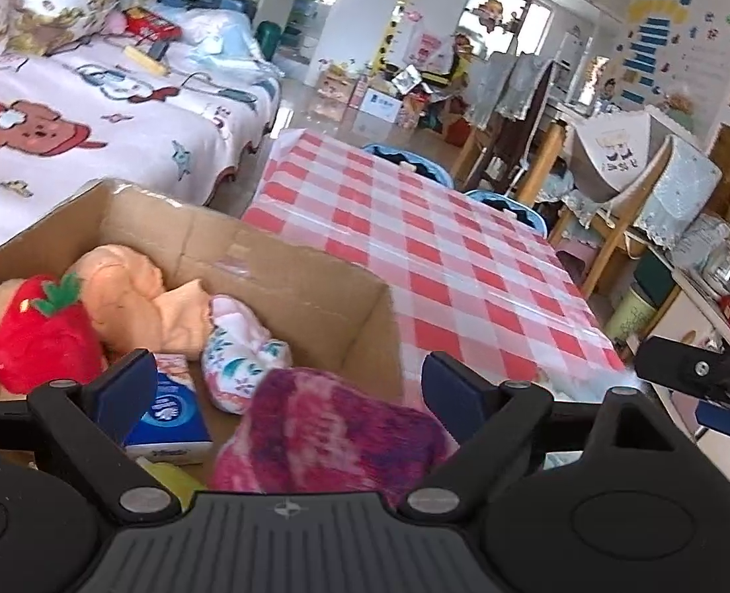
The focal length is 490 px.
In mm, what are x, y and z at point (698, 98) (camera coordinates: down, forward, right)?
(-907, 1918, 1745)

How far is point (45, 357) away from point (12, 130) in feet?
2.358

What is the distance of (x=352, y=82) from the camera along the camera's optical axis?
12.644 ft

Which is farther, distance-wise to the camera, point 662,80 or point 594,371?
point 662,80

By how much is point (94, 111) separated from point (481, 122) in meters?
2.076

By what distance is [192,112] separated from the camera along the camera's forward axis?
1.017 m

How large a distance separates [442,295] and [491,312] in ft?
0.232

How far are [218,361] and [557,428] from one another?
22.4 centimetres

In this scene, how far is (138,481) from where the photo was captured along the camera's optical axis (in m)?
0.063

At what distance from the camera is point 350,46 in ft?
12.551

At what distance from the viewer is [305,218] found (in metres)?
0.609

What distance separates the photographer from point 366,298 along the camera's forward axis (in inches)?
12.74

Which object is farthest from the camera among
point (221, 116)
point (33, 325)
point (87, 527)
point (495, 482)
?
point (221, 116)

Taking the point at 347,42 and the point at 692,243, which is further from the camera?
the point at 347,42

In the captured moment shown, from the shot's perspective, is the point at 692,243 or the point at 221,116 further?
the point at 692,243

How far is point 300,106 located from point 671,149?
105.90 inches

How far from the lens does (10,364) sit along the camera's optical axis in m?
0.165

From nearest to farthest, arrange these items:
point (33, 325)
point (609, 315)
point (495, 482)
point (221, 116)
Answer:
1. point (495, 482)
2. point (33, 325)
3. point (221, 116)
4. point (609, 315)

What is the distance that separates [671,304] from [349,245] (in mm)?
1521

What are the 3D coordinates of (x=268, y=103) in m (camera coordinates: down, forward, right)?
(-0.609, 1.448, -0.299)

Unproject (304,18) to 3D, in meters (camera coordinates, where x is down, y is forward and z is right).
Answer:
(-2.784, 4.361, -0.546)

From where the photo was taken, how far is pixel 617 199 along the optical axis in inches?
71.89

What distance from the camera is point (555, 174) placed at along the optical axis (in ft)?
7.046
